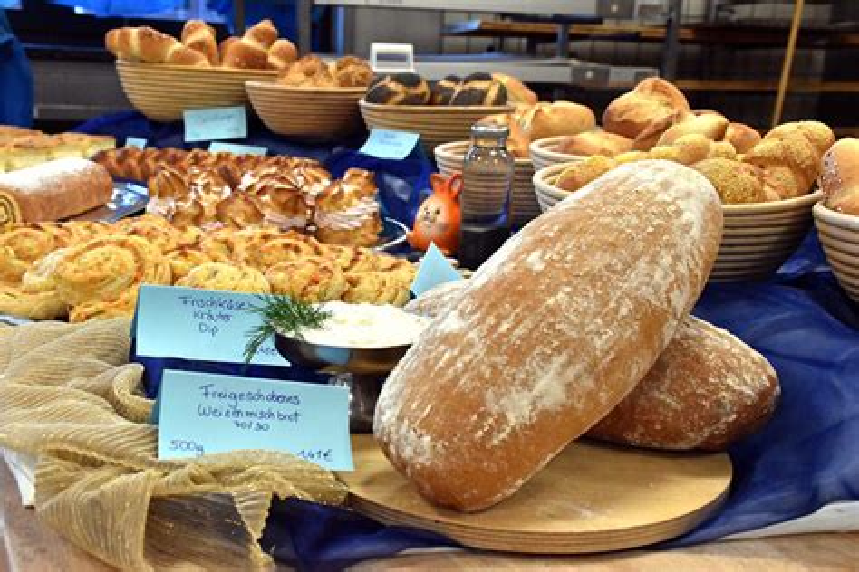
- How long is the wicker proofing basket at (742, 228) please? Tell me briefly.
- Best guess, 0.27 m.
- The wicker proofing basket at (742, 228) and the flour-dusted loaf at (676, 386): which of them is farther from the lens? Tell me briefly.
- The wicker proofing basket lies farther out.
- Grasp planning: width of the flour-dusted loaf at (676, 386)? Tell me briefly.
- Somewhere near 0.12 m.
- I want to know how far the basket of bread roll at (731, 171) is from the flour-dusted loaf at (676, 386). Tell me briefly.
- approx 0.30 m
- How far apart are the wicker proofing basket at (742, 228) and the wooden stand at (560, 498) in real space, point to point? Tell me briefly.
- Best guess: 0.40 m.
